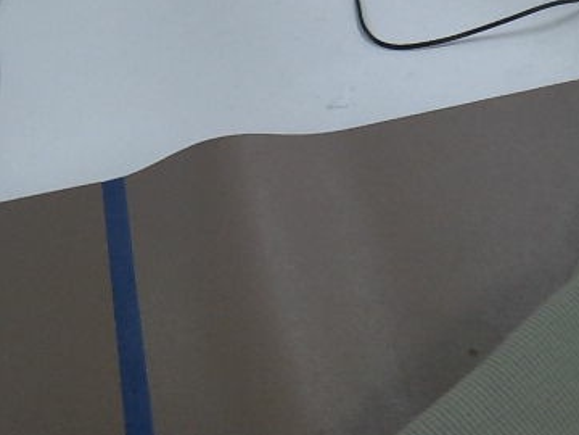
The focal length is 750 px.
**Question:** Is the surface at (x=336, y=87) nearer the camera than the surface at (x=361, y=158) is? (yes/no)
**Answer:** No

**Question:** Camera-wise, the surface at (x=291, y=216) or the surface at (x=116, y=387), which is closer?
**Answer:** The surface at (x=116, y=387)

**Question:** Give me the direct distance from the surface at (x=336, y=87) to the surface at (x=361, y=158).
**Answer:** 186mm

